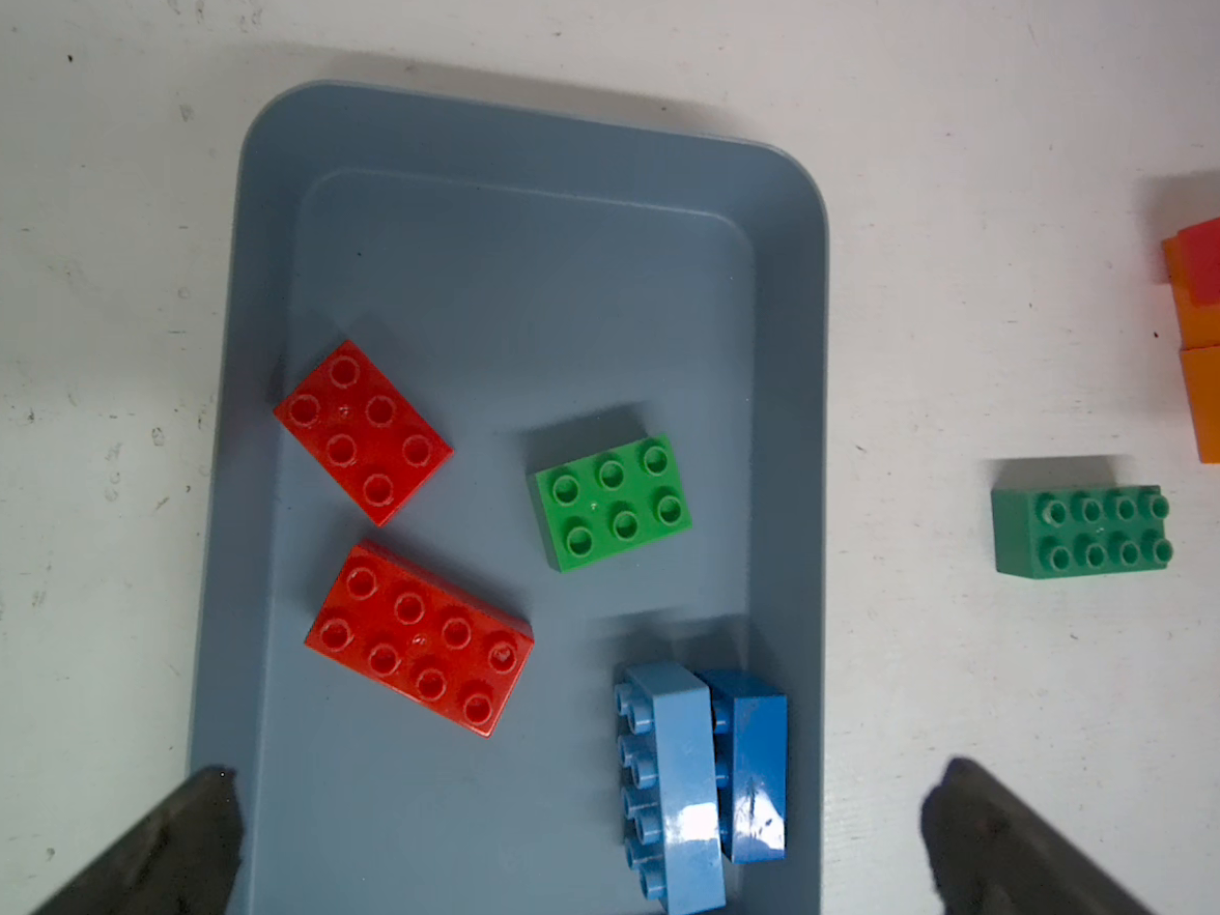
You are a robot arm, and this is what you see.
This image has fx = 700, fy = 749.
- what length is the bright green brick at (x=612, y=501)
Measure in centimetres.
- 4.8 centimetres.
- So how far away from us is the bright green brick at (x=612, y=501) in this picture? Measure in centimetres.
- 23.0 centimetres.
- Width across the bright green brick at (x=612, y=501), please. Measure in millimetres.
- 31 millimetres.
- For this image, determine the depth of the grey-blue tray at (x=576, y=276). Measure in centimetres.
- 25.7 centimetres.
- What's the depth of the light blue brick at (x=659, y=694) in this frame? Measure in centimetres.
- 21.8 centimetres.
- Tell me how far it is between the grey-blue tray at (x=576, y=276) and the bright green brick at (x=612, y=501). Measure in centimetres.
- 8.0 centimetres.
